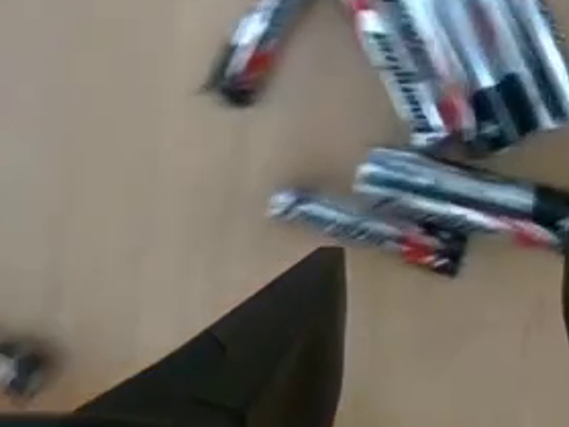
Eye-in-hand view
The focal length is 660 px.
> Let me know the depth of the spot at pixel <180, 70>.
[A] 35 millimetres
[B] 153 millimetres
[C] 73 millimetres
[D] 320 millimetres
[B] 153 millimetres
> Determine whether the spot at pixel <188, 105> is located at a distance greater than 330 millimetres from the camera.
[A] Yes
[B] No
[B] No
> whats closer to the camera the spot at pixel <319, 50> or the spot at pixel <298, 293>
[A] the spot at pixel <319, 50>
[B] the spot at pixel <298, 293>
[B] the spot at pixel <298, 293>
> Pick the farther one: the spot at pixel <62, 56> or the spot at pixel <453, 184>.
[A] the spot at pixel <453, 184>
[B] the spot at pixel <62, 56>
[B] the spot at pixel <62, 56>
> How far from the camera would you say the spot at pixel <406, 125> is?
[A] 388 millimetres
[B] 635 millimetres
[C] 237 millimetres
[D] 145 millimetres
[D] 145 millimetres
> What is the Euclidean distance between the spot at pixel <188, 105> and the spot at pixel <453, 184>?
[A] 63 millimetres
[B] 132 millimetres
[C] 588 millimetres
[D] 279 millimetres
[A] 63 millimetres
